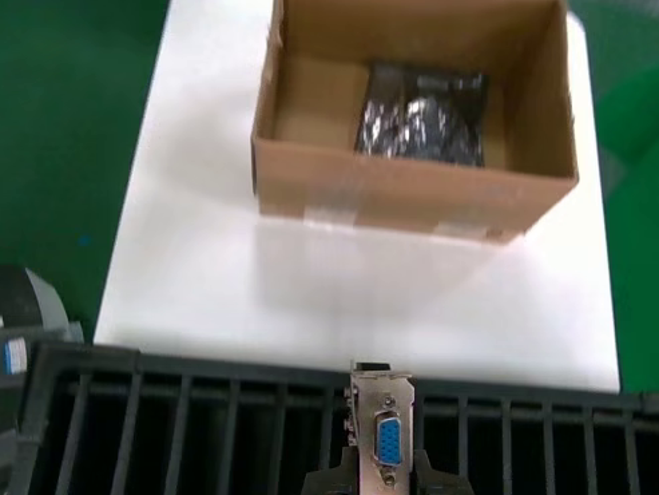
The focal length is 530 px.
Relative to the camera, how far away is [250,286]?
0.586 meters

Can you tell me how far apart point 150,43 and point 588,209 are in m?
1.334

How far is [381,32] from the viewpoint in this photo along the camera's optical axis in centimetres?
65.1

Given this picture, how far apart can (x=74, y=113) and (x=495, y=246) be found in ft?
3.967

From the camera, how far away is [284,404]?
43.0 cm

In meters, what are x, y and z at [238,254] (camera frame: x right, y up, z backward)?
(-0.102, -0.009, -0.597)

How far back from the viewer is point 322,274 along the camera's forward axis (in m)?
0.600

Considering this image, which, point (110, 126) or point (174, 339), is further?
point (110, 126)

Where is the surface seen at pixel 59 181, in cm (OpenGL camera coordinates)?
(-66.1, 16.1, -132.0)

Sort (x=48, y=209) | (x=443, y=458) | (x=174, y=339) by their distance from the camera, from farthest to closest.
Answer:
(x=48, y=209) > (x=174, y=339) > (x=443, y=458)

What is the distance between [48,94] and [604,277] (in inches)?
54.99

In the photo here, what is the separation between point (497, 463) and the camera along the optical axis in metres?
0.439

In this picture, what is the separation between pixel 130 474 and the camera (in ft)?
1.370

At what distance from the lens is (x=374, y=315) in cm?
58.9

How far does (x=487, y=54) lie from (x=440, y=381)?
0.441 meters

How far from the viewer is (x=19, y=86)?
1411 mm

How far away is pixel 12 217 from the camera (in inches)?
50.43

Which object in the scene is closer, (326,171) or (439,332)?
(326,171)

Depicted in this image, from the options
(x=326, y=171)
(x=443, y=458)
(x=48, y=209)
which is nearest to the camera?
(x=443, y=458)

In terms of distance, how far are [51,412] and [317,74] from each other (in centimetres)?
49.8

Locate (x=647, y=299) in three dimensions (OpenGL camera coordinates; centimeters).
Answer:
(63.0, -10.1, -99.6)

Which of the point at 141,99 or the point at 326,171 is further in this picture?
the point at 141,99

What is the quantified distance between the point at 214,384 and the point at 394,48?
472 millimetres
